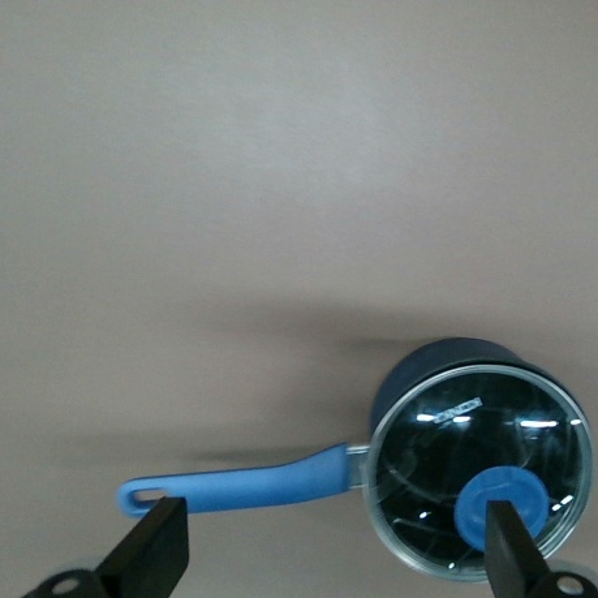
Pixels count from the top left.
If the picture were mirrored vertically, on which side of the handle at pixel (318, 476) would the lid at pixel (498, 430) show up, right or left?
Right.
Trading the positions of the lid and the handle, which of them, the handle or the lid, moves to the left?
The lid.
